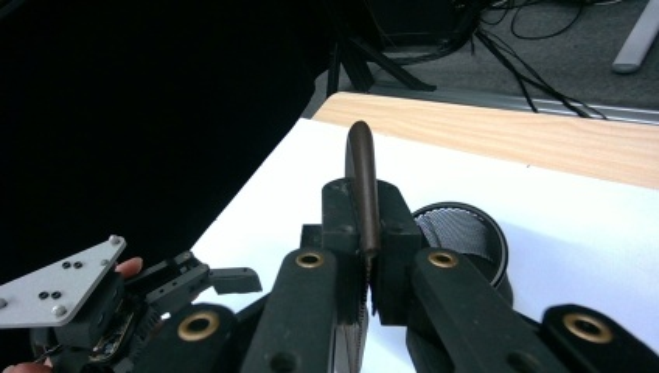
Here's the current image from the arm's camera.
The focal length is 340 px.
the spot at pixel column 449, row 56 camera distance: 1.568 m
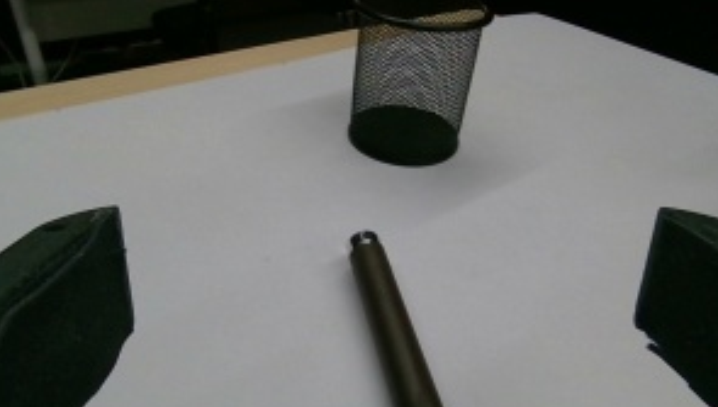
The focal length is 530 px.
the spot at pixel column 502, row 237 camera distance: 0.316 m
